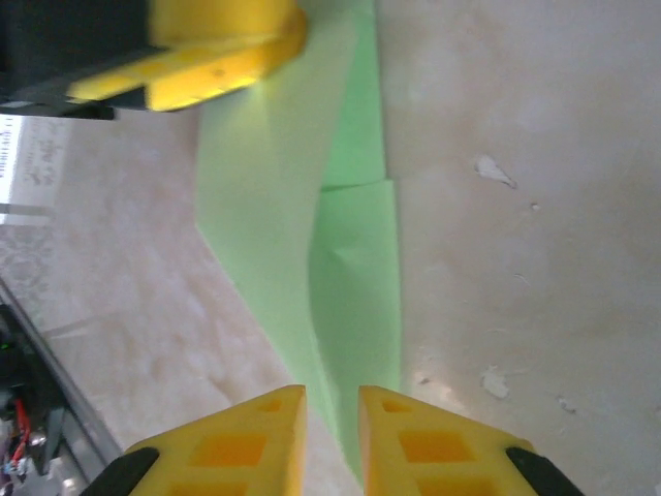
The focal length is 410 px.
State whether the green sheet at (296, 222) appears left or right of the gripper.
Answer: Left.
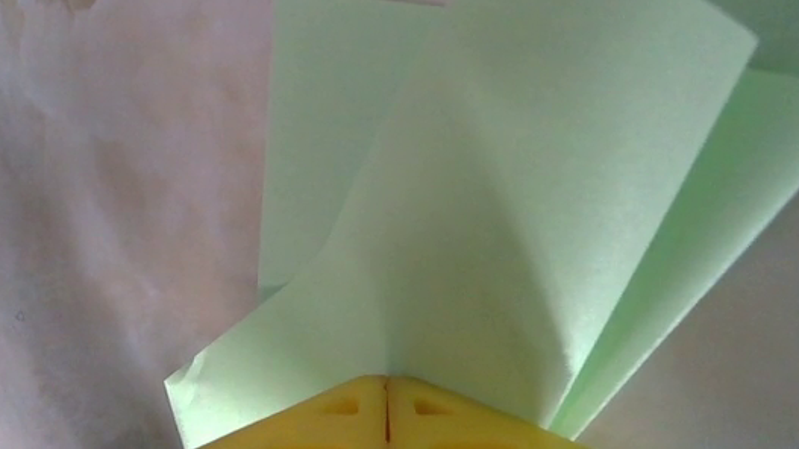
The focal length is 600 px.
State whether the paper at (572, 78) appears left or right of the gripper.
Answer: Right.
